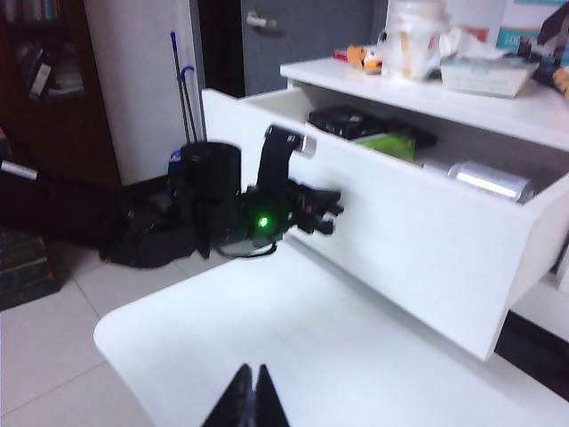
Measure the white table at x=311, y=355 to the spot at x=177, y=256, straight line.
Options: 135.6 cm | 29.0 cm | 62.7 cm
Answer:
29.0 cm
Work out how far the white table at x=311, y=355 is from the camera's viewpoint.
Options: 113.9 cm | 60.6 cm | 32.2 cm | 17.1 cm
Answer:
60.6 cm
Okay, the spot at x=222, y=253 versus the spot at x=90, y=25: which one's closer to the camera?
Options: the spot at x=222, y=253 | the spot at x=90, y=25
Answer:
the spot at x=222, y=253
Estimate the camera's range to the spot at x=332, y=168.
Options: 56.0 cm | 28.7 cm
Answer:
56.0 cm
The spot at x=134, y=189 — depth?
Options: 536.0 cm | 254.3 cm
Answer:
254.3 cm
